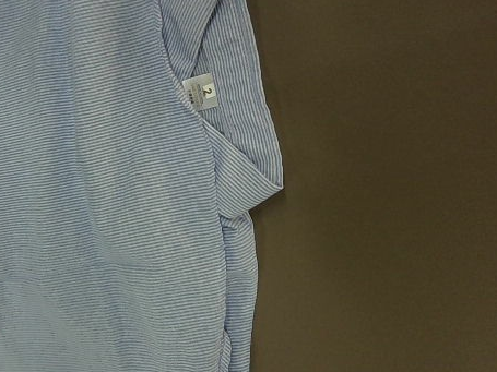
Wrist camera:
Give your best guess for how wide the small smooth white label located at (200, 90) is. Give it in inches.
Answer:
Roughly 0.9 inches
